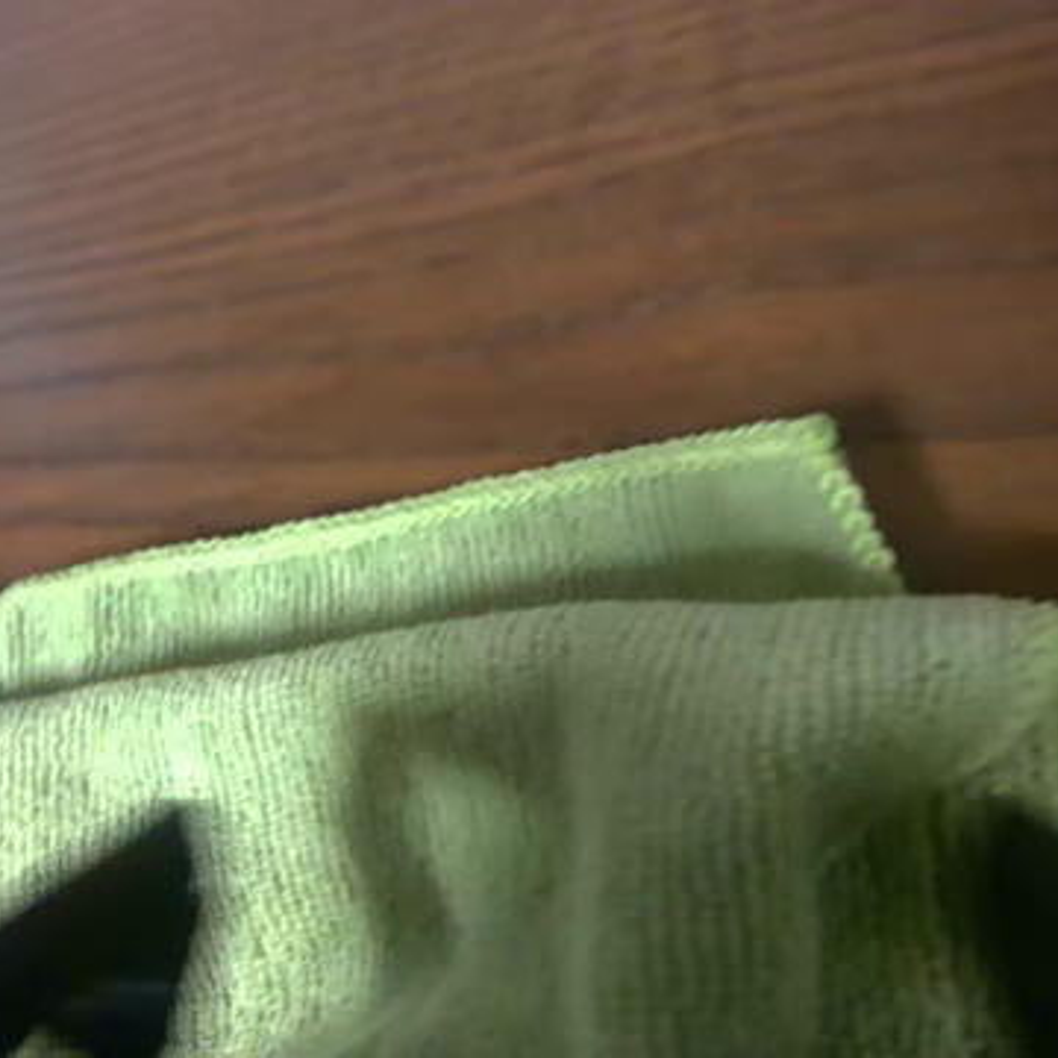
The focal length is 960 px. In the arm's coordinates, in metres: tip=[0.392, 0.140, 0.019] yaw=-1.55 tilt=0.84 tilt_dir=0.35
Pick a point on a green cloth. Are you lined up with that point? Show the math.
Green cloth: at (571, 730)
Where the gripper would land if it went straight down: (577, 874)
Error right in the picture ≈ -0.002 m
Error up in the picture ≈ 0.014 m
Picture right, in the arm's axes = (cos(yaw), sin(yaw)) = (cos(-1.55), sin(-1.55)) = (0.021, -1.000)
Picture up, in the arm's axes = (-sin(yaw), cos(yaw)) = (1.000, 0.021)
Move = error right × picture right + error up × picture up = -0.002 × (0.021, -1.000) + 0.014 × (1.000, 0.021) = (0.014, 0.002) m
Target = tip + move = (0.392, 0.140) + (0.014, 0.002) = (0.406, 0.142) m
Distance to move = √(0.014² + 0.002²) = 0.014 m
Lined up (within 0.02 m)? 0.014 < 0.02, so yes
